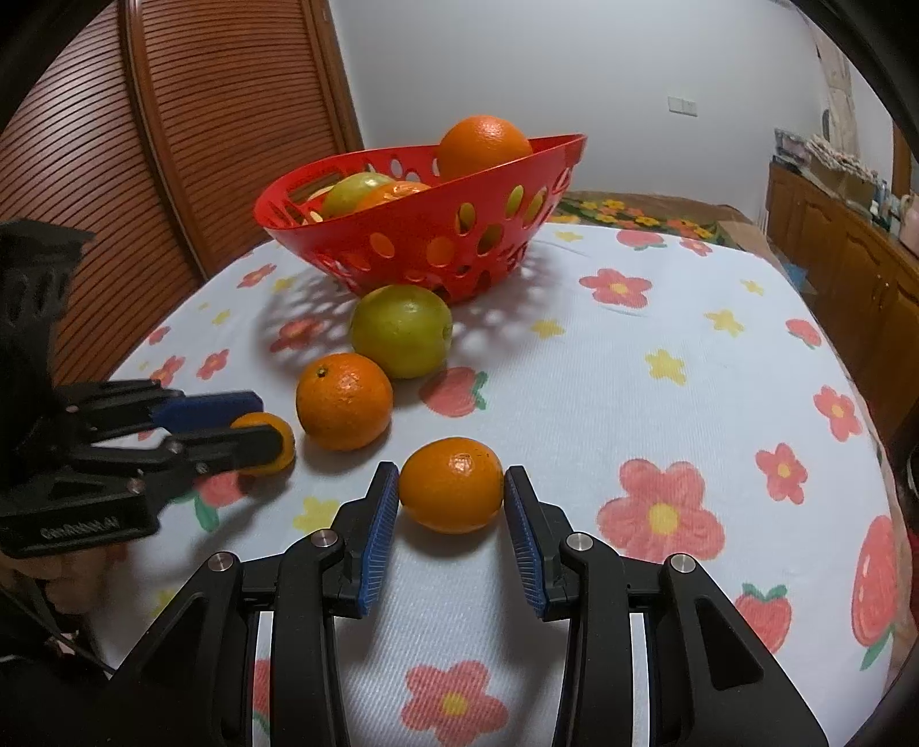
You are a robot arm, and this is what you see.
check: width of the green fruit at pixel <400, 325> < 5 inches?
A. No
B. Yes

B

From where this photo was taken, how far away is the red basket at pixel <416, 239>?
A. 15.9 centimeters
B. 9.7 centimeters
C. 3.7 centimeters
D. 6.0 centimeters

A

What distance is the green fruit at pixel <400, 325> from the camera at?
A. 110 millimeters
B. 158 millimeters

B

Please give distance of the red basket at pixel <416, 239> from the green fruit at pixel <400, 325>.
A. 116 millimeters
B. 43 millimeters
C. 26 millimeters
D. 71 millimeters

B

